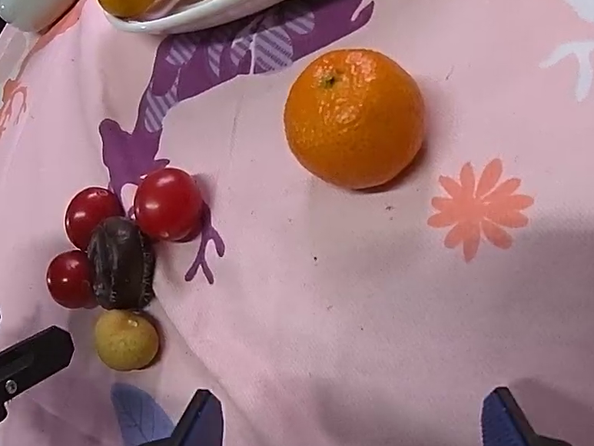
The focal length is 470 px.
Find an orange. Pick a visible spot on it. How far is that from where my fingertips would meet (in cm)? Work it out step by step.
Where the fingertips would meet: pixel (359, 407), depth ≈ 12.9 cm
Orange: pixel (354, 112), depth ≈ 13.3 cm
Ahead = object depth - fingertip depth = 13.3 - 12.9 = 0.4 cm
Right of the fingertips ≈ -0.1 cm
Down from the fingertips ≈ -8.5 cm
Straight-line distance = √(ahead² + right² + down²) = √(0.4² + (-0.1)² + (-8.5)²) = 8.5 cm
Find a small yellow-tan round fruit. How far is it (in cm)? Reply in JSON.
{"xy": [128, 337], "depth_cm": 17.1}
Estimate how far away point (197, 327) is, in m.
0.18
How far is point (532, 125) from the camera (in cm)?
14.3
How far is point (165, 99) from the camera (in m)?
0.22
